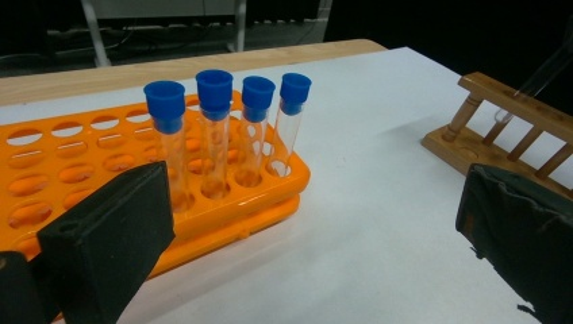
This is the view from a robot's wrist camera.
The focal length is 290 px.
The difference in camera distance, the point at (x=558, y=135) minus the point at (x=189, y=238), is sixty-five millimetres.
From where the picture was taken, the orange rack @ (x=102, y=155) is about one hundred eighty-three millimetres away.
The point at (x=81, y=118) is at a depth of two hundred four millimetres.
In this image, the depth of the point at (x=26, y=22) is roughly one thousand one hundred ninety-seven millimetres.
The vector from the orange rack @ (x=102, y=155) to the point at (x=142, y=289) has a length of eighty-six millimetres.
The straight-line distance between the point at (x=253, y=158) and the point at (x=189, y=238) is fifty-nine millimetres.
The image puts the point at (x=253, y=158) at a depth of one hundred seventy-four millimetres.
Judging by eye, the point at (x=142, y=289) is one hundred seventy-three millimetres from the camera.
